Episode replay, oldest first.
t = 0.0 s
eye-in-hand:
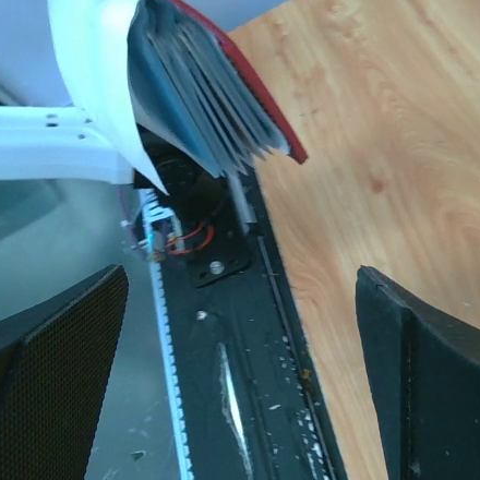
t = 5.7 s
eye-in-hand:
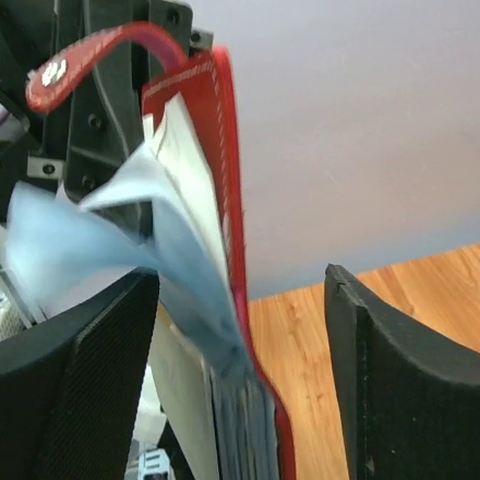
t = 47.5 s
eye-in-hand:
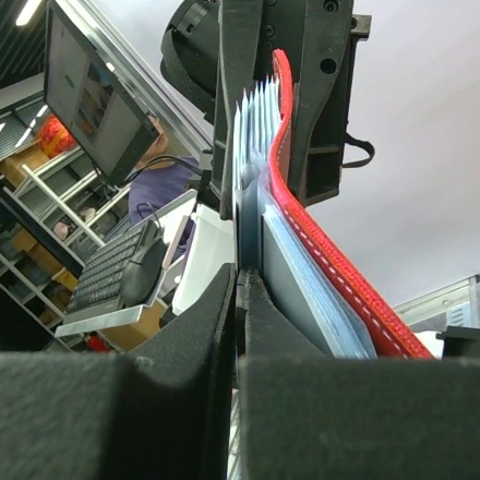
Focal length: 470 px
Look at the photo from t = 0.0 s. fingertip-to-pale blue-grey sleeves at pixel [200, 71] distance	6 cm.
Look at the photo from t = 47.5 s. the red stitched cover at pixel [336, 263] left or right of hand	Right.
